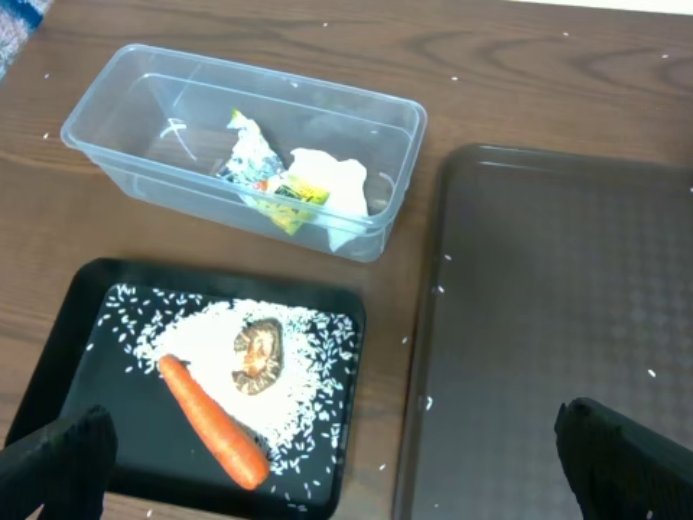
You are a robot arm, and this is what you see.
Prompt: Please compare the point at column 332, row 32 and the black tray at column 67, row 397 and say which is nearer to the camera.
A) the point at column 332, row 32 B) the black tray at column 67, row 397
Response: B

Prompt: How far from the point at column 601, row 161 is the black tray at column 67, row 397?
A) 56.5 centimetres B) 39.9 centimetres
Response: A

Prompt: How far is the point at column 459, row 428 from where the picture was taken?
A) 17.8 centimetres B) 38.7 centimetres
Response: B

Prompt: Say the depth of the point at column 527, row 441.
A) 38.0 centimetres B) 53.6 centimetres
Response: A

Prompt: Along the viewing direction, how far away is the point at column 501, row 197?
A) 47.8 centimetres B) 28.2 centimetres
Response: A

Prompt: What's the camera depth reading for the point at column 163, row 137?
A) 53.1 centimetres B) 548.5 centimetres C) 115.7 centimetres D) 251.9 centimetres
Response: A

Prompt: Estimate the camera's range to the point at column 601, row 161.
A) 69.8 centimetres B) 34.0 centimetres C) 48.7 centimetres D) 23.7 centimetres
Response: C

